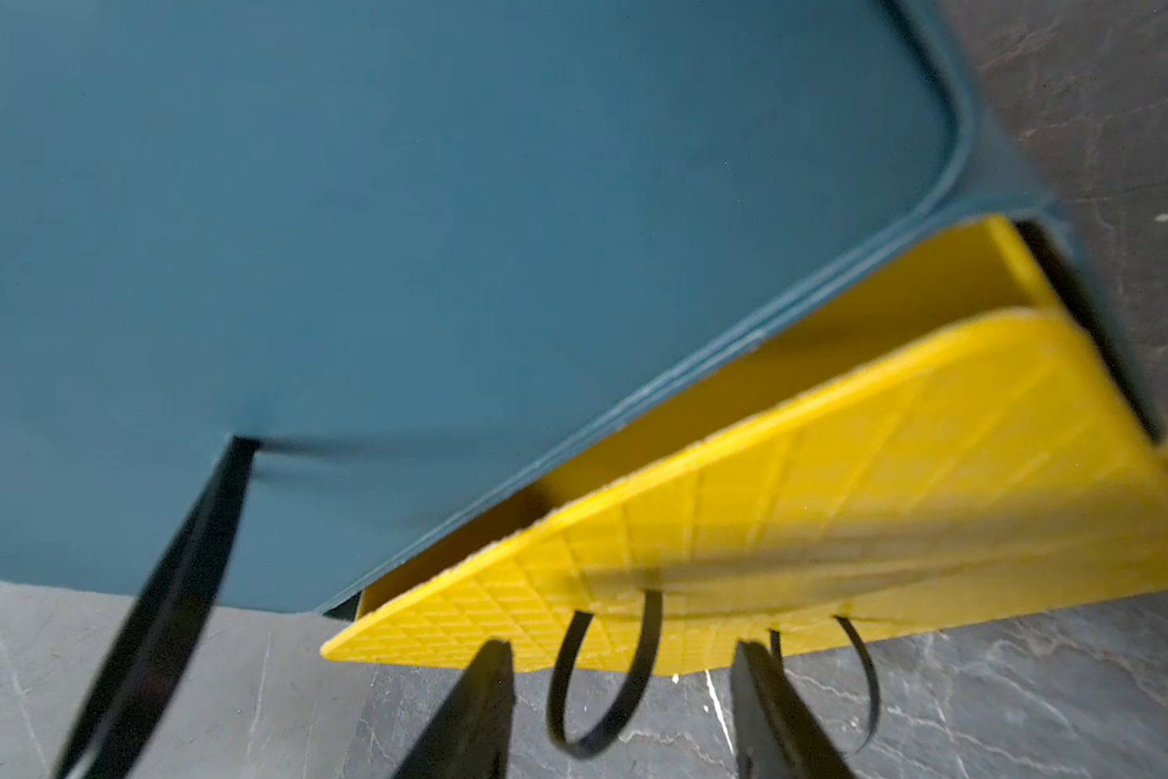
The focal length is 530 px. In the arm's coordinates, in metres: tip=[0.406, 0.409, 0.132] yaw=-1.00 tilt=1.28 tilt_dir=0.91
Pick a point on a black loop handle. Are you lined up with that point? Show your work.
Black loop handle: pixel (843, 621)
Where the gripper would land if lowered vertically: (947, 725)
Gap right in the picture: about -0.003 m
Gap up in the picture: about 0.021 m
Picture right, in the arm's axes = (cos(yaw), sin(yaw)) = (cos(-1.00), sin(-1.00)) = (0.540, -0.841)
Picture up, in the arm's axes = (-sin(yaw), cos(yaw)) = (0.841, 0.540)
Move = gap right * picture right + gap up * picture up = -0.003 * (0.540, -0.841) + 0.021 * (0.841, 0.540) = (0.016, 0.014) m
Goal = tip + move = (0.406, 0.409) + (0.016, 0.014) = (0.422, 0.423) m
Length of the move = sqrt(0.016^2 + 0.014^2) = 0.021 m
Lined up (within 0.02 m)? 0.021 >= 0.02, so no
